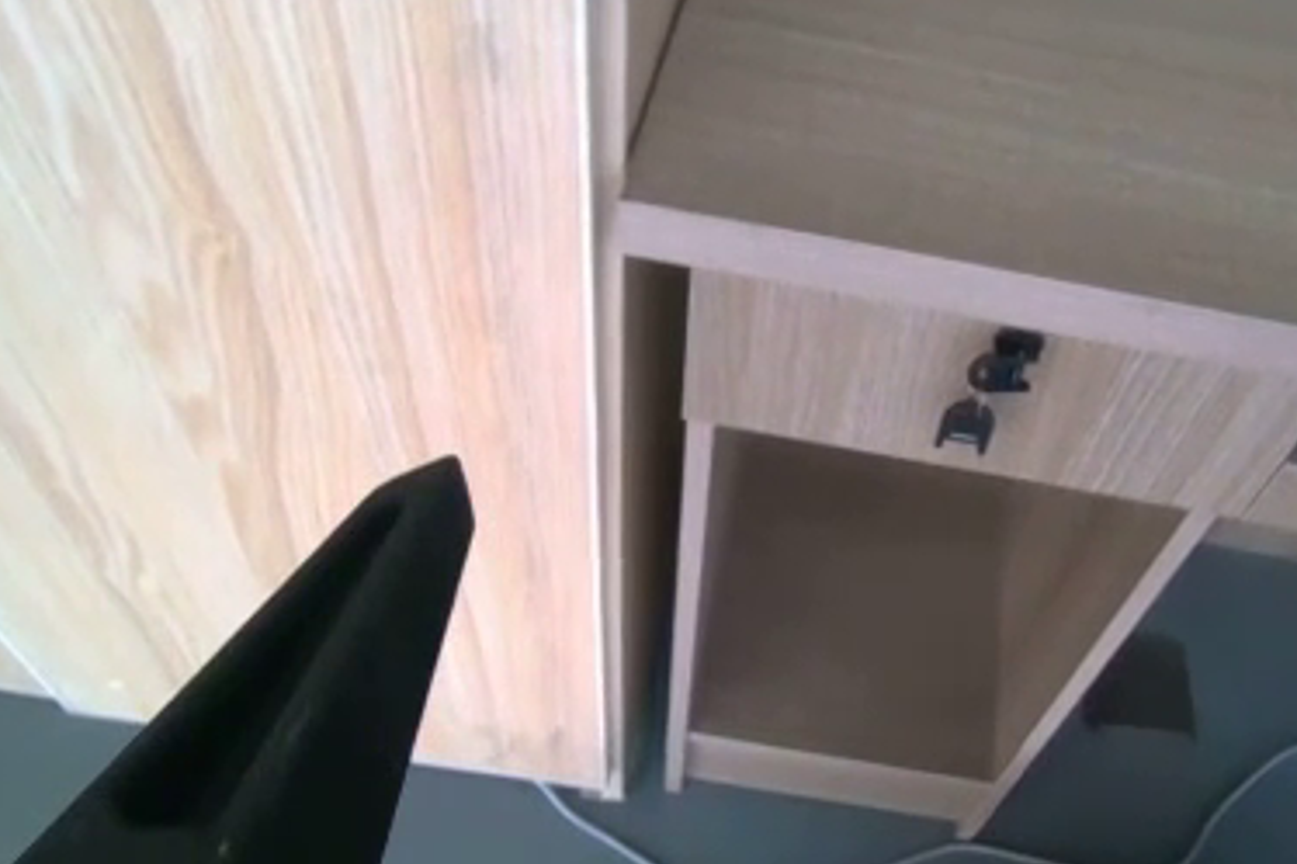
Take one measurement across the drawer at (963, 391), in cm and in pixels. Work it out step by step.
Real size: about 28.8 cm
Endpoints: (687, 344), (1292, 448)
Apparent size = sqrt((1292 - 687)^2 + (448 - 344)^2) = 614 px
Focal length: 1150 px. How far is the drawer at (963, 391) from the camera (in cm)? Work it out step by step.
Depth = focal length * real size / apparent size = 1150 * 28.8 / 614 = 53.9 cm
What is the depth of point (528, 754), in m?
0.90
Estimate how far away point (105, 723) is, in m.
1.02
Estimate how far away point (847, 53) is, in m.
0.52
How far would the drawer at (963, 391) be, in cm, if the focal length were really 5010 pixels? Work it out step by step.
Depth = focal length * real size / apparent size = 5010 * 28.8 / 614 = 235.0 cm
